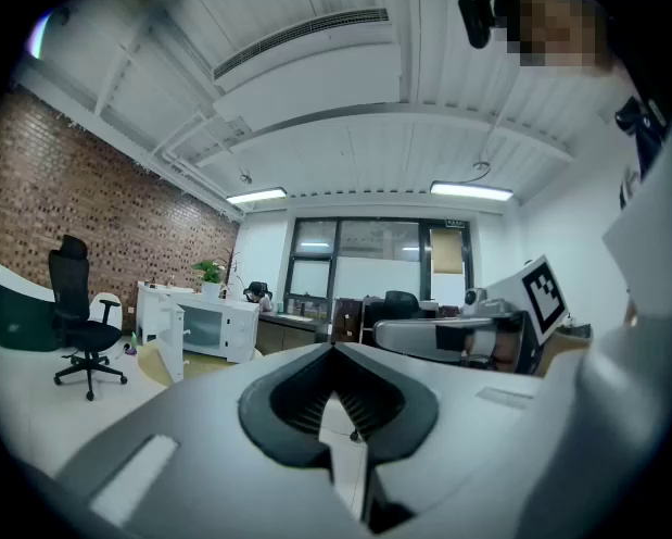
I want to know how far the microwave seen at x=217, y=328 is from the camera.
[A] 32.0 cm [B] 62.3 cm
B
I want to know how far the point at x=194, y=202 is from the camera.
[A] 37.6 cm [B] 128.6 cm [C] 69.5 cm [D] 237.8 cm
D
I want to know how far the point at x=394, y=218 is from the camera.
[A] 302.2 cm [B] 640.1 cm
A
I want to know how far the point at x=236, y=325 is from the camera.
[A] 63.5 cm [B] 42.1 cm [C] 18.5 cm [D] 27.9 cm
A
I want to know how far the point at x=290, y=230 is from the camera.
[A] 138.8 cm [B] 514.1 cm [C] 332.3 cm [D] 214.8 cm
C
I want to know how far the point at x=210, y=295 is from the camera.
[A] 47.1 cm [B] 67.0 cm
B
